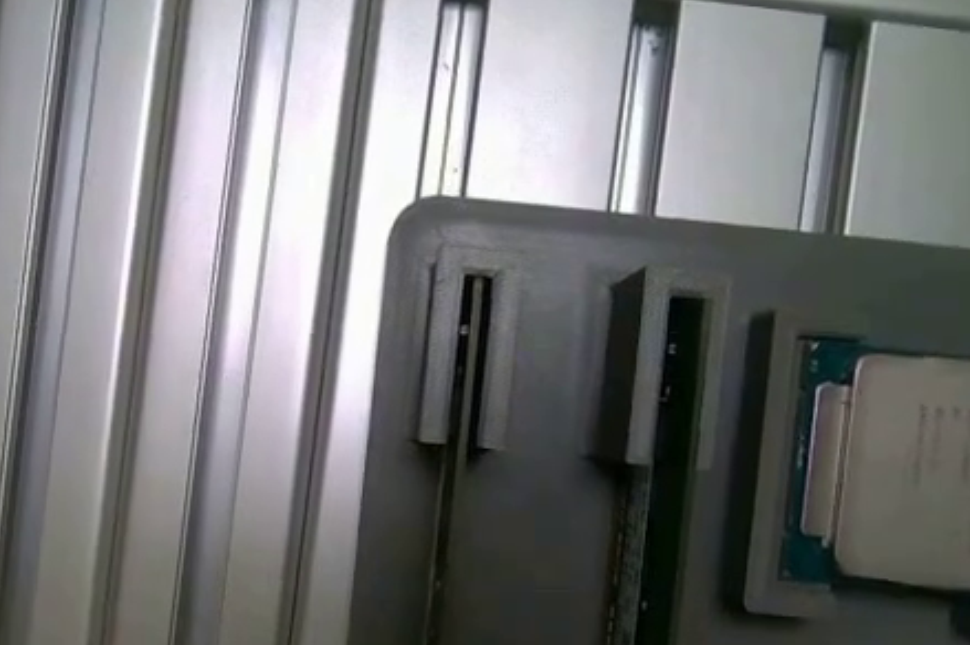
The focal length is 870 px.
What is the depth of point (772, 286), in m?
0.172
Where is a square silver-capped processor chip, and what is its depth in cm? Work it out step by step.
Location: (949, 445)
Edge pixels: (932, 585), (959, 362)
Size in pixels = √((959 − 932)² + (585 − 362)²) = 225 px
True size ≈ 4.1 cm
Distance from the camera = focal length × true size ÷ size in pixels = 870 × 4.1 ÷ 225 = 15.9 cm
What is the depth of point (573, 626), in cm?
17.3
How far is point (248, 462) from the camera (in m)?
0.183
